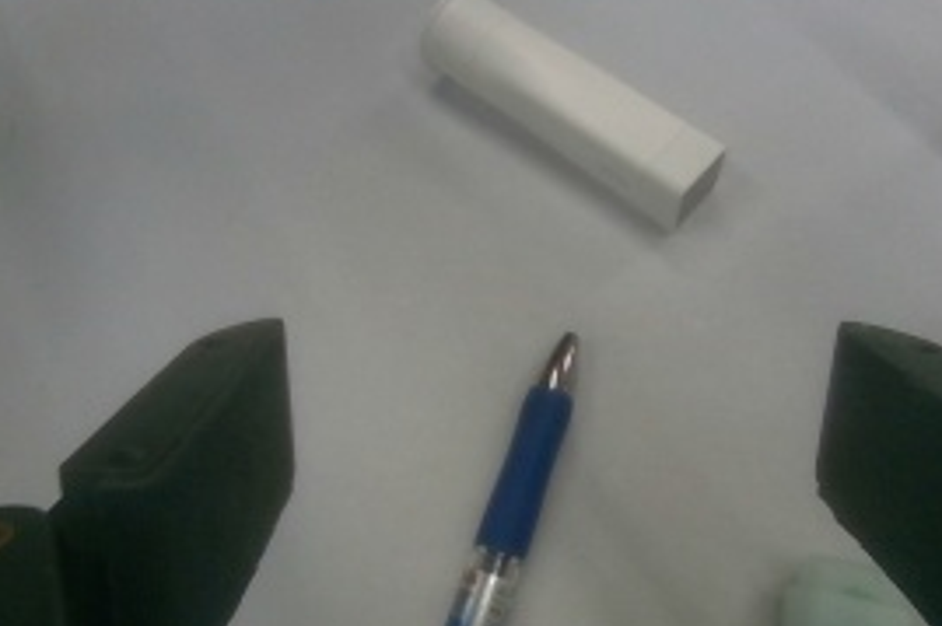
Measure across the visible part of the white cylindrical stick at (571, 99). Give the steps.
Real size: about 2.5 cm
Endpoints: (540, 146), (595, 65)
Size in pixels = sqrt((595 - 540)^2 + (146 - 65)^2) = 98 px
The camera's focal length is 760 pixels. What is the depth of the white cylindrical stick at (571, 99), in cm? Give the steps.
Depth = focal length * real size / size in pixels = 760 * 2.5 / 98 = 19.4 cm
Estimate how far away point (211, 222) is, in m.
0.219
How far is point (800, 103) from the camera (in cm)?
21.3
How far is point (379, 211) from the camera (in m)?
0.214
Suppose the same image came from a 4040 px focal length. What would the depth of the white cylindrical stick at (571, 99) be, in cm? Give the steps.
Depth = focal length * real size / size in pixels = 4040 * 2.5 / 98 = 103.1 cm
